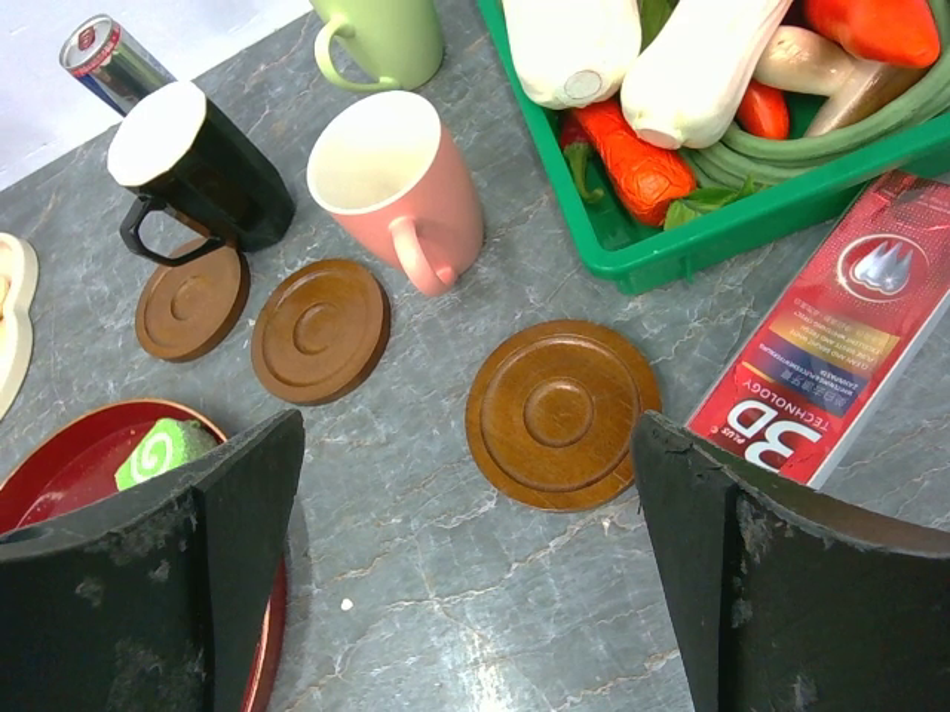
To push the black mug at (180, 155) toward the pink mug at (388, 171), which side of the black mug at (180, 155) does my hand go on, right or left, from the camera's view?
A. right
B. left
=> B. left
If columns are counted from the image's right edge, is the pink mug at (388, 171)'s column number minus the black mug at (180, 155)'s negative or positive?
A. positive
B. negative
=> B. negative
